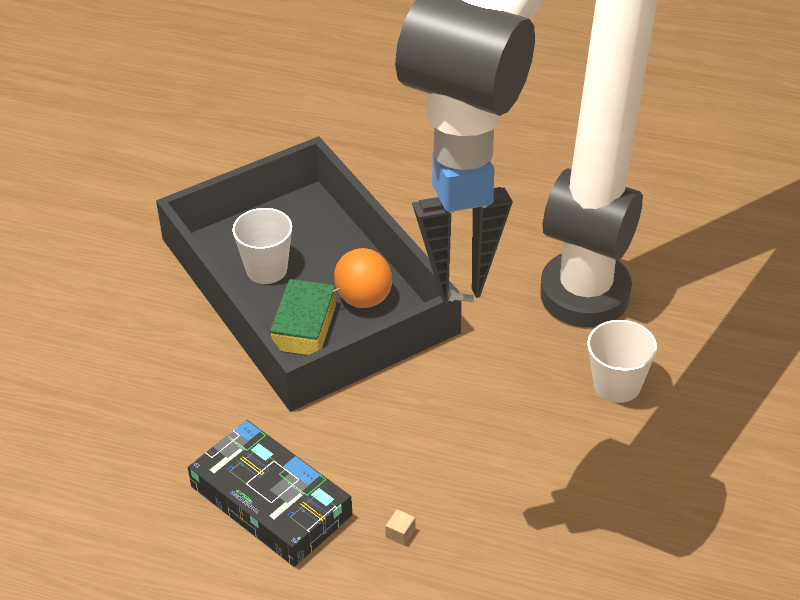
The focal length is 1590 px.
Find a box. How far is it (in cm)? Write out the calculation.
Position in the image: (270, 492)
Opposite edges: (213, 446), (328, 536)
Span in pixels = sqrt((328 - 213)^2 + (536 - 446)^2) = 146 px
Actual span: about 18.5 cm
Distance from the camera = focal length * actual span / span in pixels = 1590 * 18.5 / 146 = 201.5 cm
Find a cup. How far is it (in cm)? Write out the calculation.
Position in the image: (622, 354)
Opposite edges: (622, 320), (622, 402)
Span in pixels = 402 - 320 = 82 px
Actual span: about 10.5 cm
Distance from the camera = focal length * actual span / span in pixels = 1590 * 10.5 / 82 = 203.6 cm
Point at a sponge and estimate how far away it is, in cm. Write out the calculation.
Position in the image: (303, 316)
Opposite edges: (278, 308), (328, 324)
Span in pixels = sqrt((328 - 278)^2 + (324 - 308)^2) = 52 px
Actual span: about 7.0 cm
Distance from the camera = focal length * actual span / span in pixels = 1590 * 7.0 / 52 = 214.0 cm
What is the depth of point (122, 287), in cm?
219.3
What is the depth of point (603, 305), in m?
2.105
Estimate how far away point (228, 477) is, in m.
1.906
